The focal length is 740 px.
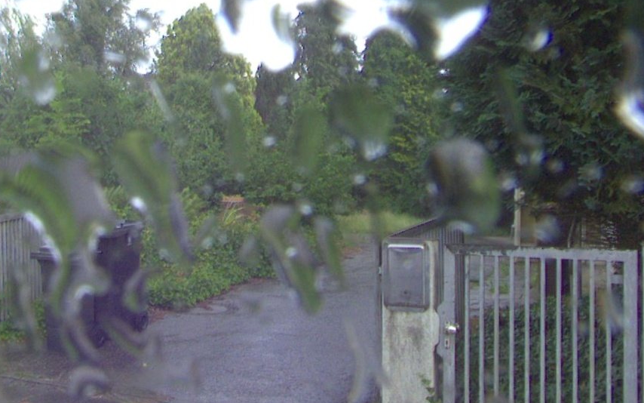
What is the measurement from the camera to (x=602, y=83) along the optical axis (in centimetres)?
434

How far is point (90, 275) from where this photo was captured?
248 inches

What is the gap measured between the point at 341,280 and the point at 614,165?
640 centimetres

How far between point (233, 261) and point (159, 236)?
3.62ft

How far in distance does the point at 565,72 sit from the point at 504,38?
1.21ft

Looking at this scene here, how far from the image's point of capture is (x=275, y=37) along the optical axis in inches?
1646

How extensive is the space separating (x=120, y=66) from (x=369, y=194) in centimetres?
1629

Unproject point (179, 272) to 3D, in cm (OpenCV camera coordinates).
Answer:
(-180, 87, 928)

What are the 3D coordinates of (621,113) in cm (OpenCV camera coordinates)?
(155, -45, 436)

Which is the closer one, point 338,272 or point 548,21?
point 548,21

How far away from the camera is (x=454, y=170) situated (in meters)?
30.3

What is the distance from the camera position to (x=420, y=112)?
4055 centimetres

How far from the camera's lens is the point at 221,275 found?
31.0 feet

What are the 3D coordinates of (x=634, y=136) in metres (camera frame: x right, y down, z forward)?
(1.60, -0.33, 4.32)

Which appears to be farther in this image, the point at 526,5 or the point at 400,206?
the point at 400,206

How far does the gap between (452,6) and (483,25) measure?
302 mm

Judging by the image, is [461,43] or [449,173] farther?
[449,173]

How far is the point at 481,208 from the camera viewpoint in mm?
30648

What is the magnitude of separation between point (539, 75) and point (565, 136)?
14.8 inches

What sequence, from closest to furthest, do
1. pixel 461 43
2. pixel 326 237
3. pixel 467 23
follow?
pixel 467 23 → pixel 461 43 → pixel 326 237

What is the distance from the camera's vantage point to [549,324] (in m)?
6.65

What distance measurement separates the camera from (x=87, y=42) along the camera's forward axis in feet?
134

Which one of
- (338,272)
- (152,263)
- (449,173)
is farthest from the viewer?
(449,173)
